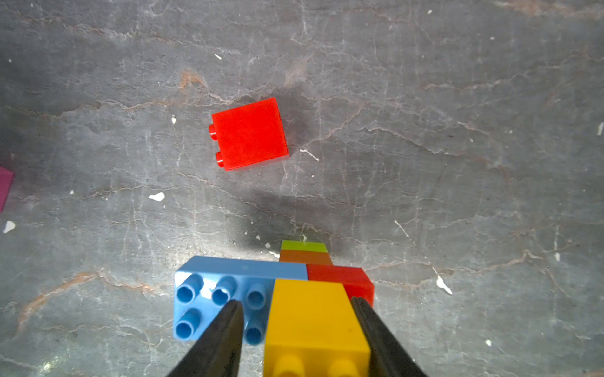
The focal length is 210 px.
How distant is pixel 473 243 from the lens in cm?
16.1

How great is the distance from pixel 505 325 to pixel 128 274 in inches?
11.35

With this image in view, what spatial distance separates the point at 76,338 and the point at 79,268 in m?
0.05

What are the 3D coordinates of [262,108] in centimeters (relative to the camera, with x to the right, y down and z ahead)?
(-2.3, -4.3, 12.2)

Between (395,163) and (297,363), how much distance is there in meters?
0.13

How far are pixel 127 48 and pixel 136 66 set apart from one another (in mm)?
13

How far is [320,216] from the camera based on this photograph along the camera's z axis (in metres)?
0.16

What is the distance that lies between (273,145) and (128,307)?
16.4 cm

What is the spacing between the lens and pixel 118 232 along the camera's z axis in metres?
0.16

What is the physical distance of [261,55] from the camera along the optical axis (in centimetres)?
15.0

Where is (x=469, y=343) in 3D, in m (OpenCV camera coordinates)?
(0.127, 0.110, 0.166)

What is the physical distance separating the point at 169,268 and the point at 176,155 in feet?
0.26

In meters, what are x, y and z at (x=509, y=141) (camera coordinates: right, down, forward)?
(0.149, -0.031, 0.157)

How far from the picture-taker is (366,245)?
160 millimetres

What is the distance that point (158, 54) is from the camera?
0.487 feet

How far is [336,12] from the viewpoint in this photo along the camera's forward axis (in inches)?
5.87

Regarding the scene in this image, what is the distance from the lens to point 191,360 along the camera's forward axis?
0.200 ft

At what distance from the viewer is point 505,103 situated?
0.15 meters
